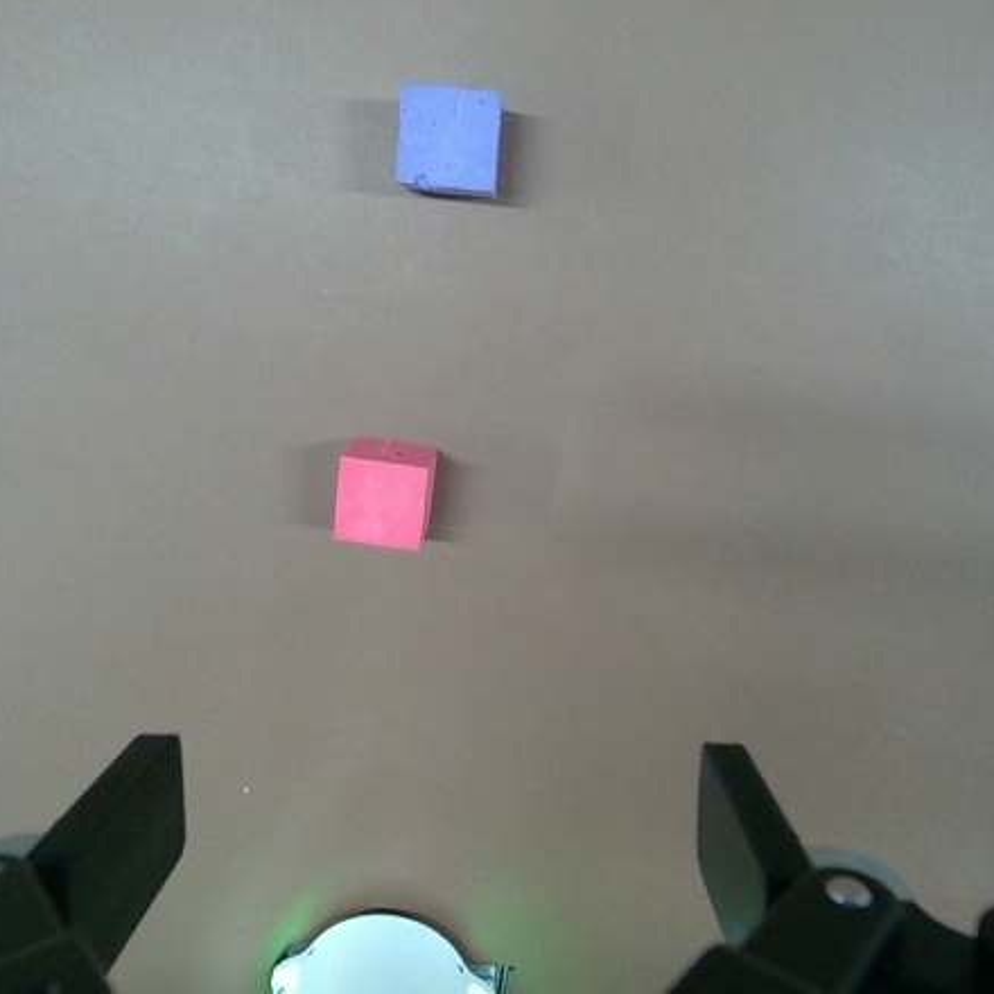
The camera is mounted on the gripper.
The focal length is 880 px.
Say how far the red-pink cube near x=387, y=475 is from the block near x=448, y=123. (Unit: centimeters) about 22.5 centimetres
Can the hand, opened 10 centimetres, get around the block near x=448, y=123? yes
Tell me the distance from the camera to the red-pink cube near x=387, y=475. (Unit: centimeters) about 58.0 centimetres
